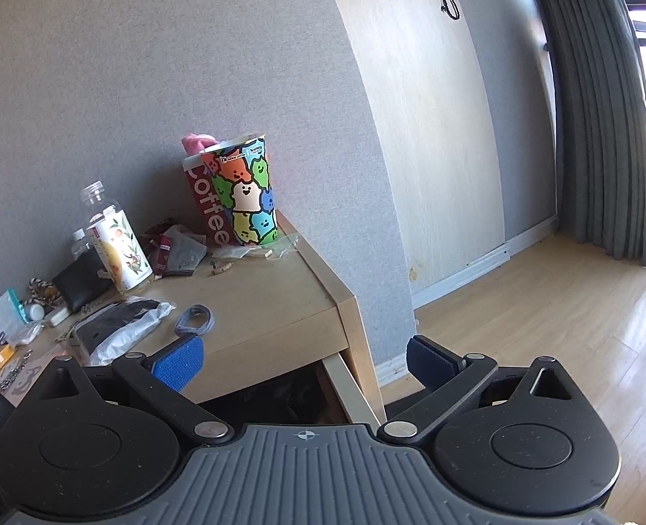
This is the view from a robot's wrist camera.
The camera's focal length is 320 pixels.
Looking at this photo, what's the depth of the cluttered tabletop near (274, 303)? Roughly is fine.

Roughly 12 inches.

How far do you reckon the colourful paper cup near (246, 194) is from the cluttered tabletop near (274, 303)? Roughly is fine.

Roughly 7 inches.

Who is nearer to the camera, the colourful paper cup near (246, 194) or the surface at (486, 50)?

The colourful paper cup near (246, 194).

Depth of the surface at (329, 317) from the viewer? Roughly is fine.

Roughly 10 inches.

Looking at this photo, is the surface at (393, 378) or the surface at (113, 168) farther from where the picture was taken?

The surface at (393, 378).

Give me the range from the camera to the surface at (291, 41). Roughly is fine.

Roughly 20 inches.

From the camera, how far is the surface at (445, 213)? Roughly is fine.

Roughly 40 inches.

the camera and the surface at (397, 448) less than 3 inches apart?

Yep.

